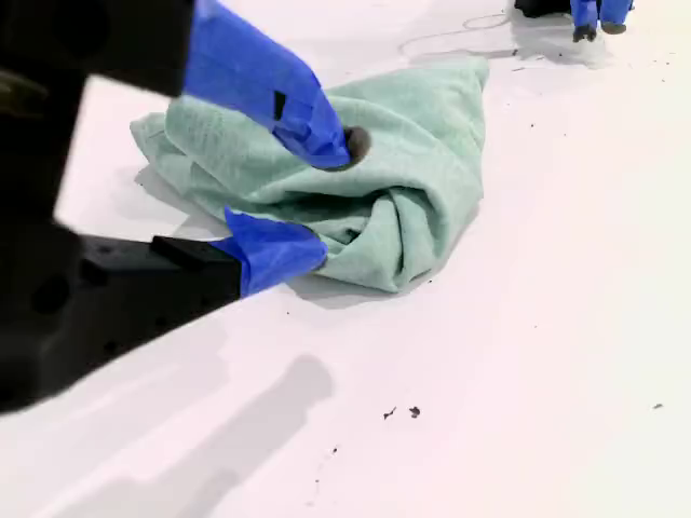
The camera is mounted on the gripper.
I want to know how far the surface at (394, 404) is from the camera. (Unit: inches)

5.7 inches

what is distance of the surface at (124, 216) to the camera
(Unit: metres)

0.234 metres

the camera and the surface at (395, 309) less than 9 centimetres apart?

no

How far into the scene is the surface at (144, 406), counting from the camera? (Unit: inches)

5.7 inches

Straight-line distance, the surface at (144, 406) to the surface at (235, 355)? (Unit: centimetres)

3.1 centimetres

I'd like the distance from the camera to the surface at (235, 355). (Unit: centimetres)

16.1 centimetres

